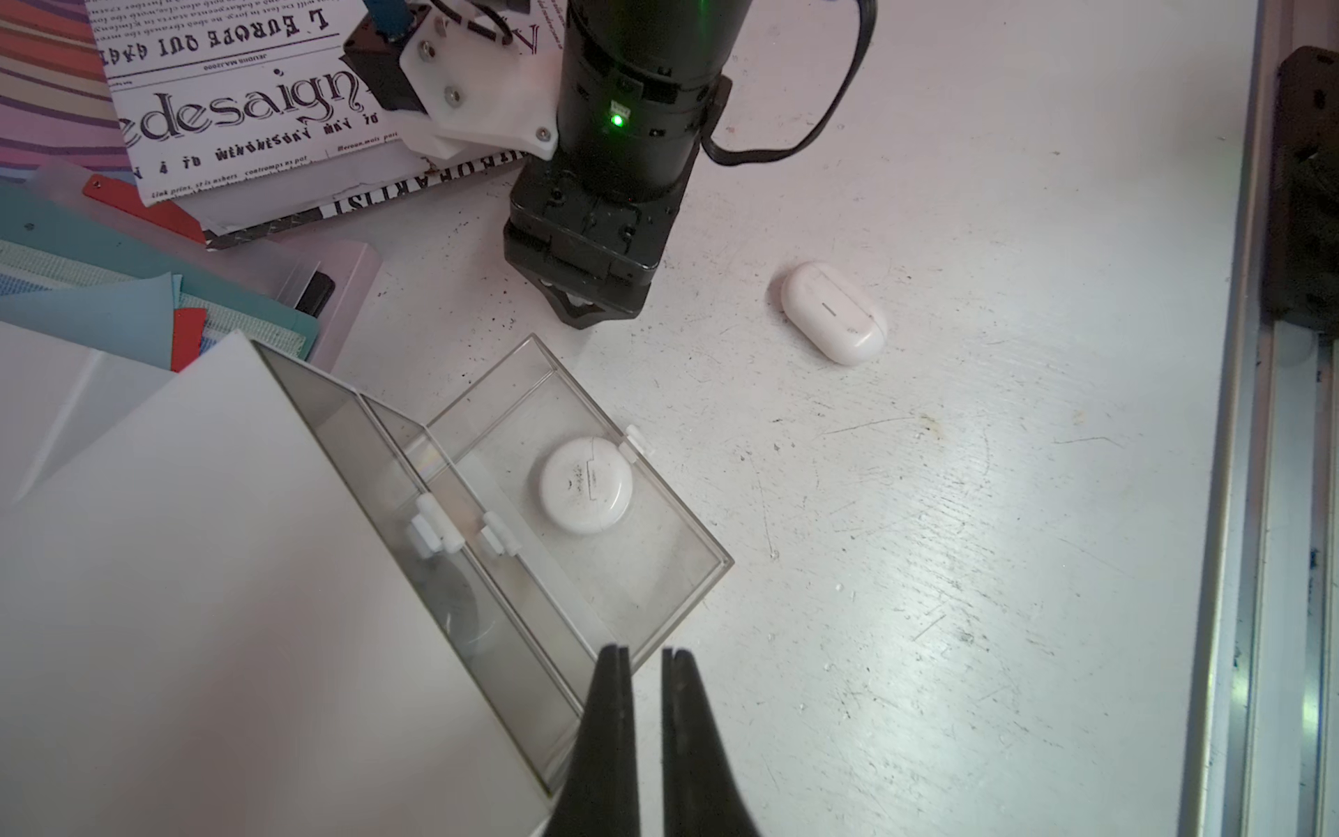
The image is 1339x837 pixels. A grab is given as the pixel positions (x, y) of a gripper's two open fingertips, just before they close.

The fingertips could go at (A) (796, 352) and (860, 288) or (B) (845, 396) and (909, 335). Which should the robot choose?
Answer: A

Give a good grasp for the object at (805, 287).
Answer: [[787, 352], [855, 278]]

